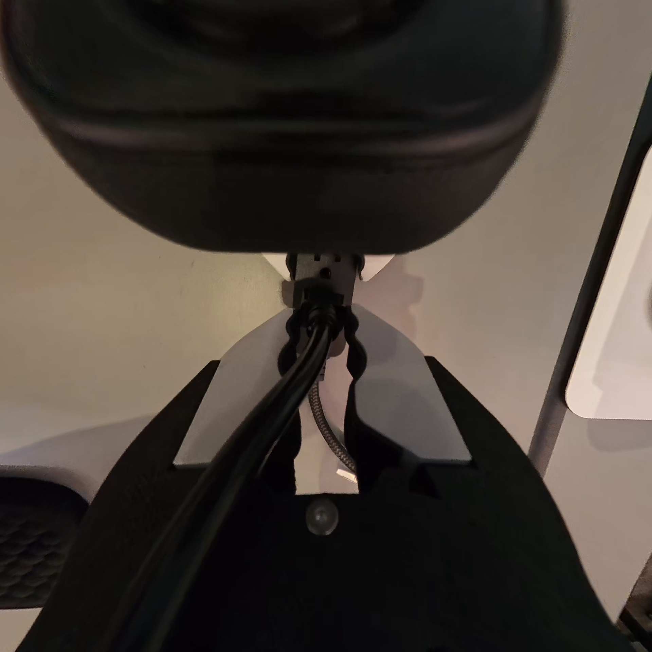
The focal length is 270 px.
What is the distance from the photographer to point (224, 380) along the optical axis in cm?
8.6

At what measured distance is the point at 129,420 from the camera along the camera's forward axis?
0.22 m

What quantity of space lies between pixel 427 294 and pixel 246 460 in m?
0.18

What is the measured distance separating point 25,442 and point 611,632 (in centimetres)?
33.4

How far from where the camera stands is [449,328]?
21.3 cm

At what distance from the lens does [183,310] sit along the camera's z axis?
197 mm

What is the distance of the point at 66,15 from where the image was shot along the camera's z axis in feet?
0.10

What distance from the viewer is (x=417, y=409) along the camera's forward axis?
3.00 inches

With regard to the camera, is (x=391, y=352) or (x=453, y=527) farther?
(x=391, y=352)

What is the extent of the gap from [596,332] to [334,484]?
25.0cm

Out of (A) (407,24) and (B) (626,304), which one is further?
(B) (626,304)

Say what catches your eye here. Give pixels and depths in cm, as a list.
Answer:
- black moulded plug (317, 310): 12.7 cm

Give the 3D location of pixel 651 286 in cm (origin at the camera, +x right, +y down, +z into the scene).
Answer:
(24.9, -3.0, 20.9)

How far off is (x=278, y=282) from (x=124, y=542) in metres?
0.16

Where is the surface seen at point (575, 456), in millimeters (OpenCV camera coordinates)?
(232, 122, 255)

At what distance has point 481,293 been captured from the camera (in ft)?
0.68

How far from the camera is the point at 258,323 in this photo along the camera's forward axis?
7.98 inches

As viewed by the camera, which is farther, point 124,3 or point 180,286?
point 180,286
